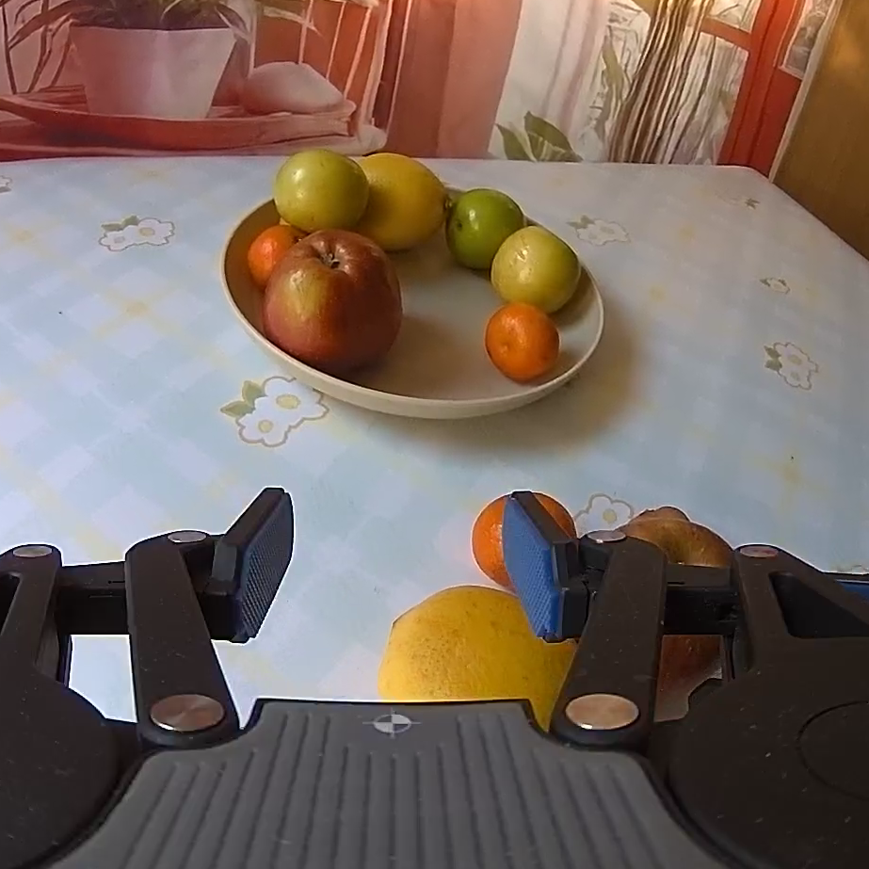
Input: width check, the red apple located at (331, 307) vs 4cm: is it wider
Return a boolean.
Output: True
Input: Measure how far the pale plate located at (436, 370) and the lemon located at (405, 204) are from each other.
Output: Roughly 9.7cm
Input: Pick the farther one: the red apple located at (331, 307) or the lemon located at (405, 204).
Output: The lemon
